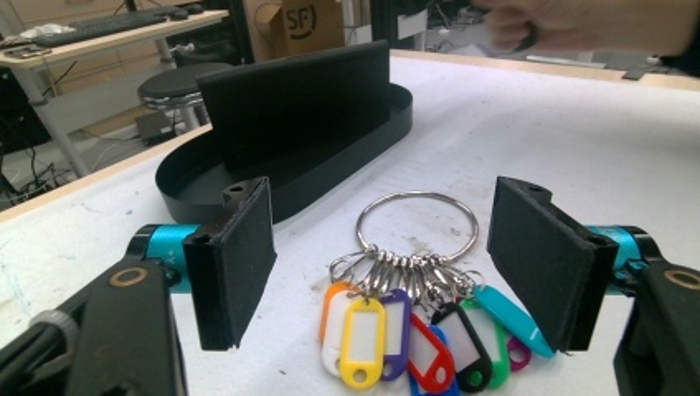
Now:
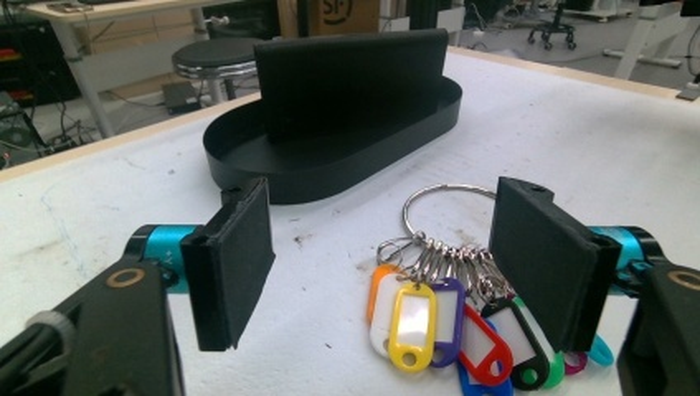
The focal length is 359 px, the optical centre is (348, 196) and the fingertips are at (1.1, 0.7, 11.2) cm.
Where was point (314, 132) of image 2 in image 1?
[270, 155]
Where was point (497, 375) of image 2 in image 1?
[442, 382]
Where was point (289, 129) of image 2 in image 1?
[245, 155]
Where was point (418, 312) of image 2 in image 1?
[368, 327]
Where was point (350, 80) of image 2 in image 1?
[299, 100]
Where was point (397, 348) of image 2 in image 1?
[348, 367]
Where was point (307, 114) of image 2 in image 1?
[261, 138]
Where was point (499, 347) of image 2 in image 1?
[442, 354]
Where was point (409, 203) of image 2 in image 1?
[363, 216]
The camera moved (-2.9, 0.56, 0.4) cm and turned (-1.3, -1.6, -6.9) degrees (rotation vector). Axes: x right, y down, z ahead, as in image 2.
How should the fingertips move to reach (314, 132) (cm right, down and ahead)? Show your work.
Match in image 1: (270, 155)
Lens distortion: small
Without the rotation = (270, 155) rotated by (1.3, 1.6, 6.9) degrees = (286, 139)
Shift in x = 286 − 314 = -28 px
Pixels from centre = 286 − 348 = -62 px
Depth = (focal length × move right − pixels from centre × move ahead) ÷ shift = (359 × (-2.9) − (-62) × 0.4) ÷ (-28) = (-1041.1 − (-24.8)) ÷ (-28) = -1016.3 ÷ (-28) = 36.3 cm
Right of the camera = (x − centre x) × depth ÷ focal length = (314 − 348) × 36.3 ÷ 359 = -3.4 cm
Down from the camera = (y − centre y) × depth ÷ focal length = (132 − 196) × 36.3 ÷ 359 = -6.5 cm
From the fingertips = (right, down, depth) − fingertips = (-3.4, -6.5, 36.3) − (1.1, 0.7, 11.2) = (-4.5, -7.2, 25.1) cm
Would closing now pinch that exact spot? no
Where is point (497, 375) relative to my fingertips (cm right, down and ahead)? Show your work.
Match in image 1: (442, 382)
Lens distortion: small
Without the rotation = (442, 382) rotated by (1.3, 1.6, 6.9) degrees = (429, 383)
Shift in x = 429 − 497 = -68 px
Pixels from centre = 429 − 348 = 81 px
Depth = (focal length × move right − pixels from centre × move ahead) ÷ shift = (359 × (-2.9) − 81 × 0.4) ÷ (-68) = (-1041.1 − 32.4) ÷ (-68) = -1073.5 ÷ (-68) = 15.8 cm
Right of the camera = (x − centre x) × depth ÷ focal length = (497 − 348) × 15.8 ÷ 359 = 6.6 cm
Down from the camera = (y − centre y) × depth ÷ focal length = (375 − 196) × 15.8 ÷ 359 = 7.9 cm
From the fingertips = (right, down, depth) − fingertips = (6.6, 7.9, 15.8) − (1.1, 0.7, 11.2) = (5.5, 7.2, 4.6) cm
Would closing now pinch that exact spot? no
